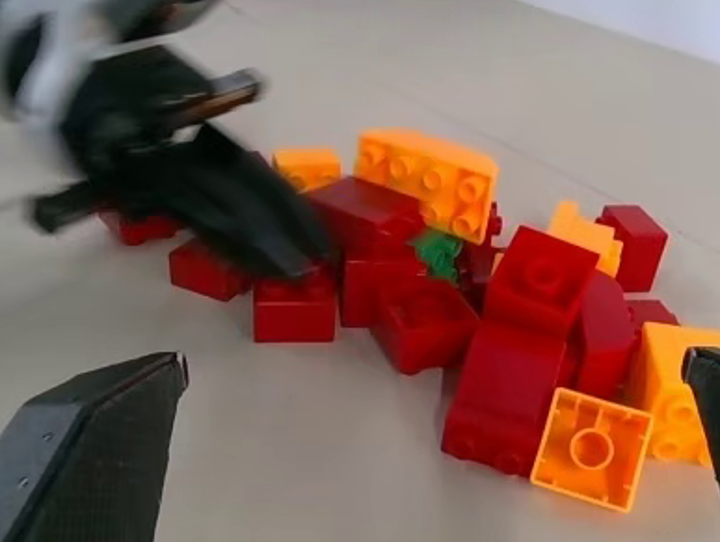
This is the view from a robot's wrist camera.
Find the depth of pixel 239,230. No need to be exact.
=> about 0.27 m
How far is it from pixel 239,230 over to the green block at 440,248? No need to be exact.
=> about 0.09 m
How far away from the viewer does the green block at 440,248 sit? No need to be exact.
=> about 0.31 m
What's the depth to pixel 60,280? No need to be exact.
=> about 0.31 m
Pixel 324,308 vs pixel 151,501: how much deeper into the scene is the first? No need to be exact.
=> about 0.19 m
